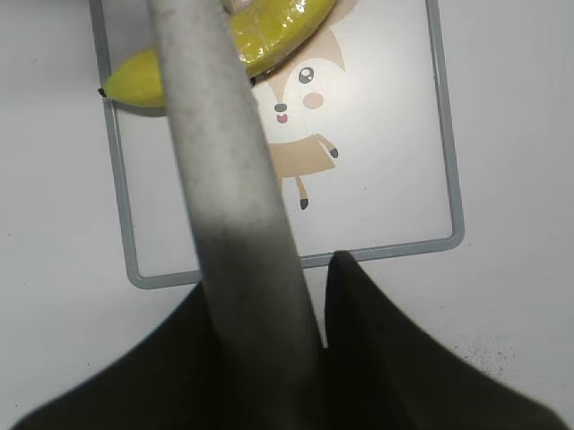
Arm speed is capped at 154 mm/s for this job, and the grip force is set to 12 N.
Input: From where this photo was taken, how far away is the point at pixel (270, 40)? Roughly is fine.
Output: 26 centimetres, roughly.
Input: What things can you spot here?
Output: A grey-bordered white board with a cartoon animal, a curved yellow object, a long blurry grey bar and some dark gripper parts.
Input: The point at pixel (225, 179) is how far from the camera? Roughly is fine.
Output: About 8 centimetres from the camera.
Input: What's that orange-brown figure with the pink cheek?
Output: A cartoon animal, possibly a fox or deer
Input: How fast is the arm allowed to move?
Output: The arm can move at up to 154 mm/s.
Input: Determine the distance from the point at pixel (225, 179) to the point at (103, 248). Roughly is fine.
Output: Close to 25 centimetres.
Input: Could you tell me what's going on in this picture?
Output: A blurry grey bar, probably part of the gripper, reaches over a white board with a grey border and a cartoon animal on it, where a curved yellow object lies near the top.
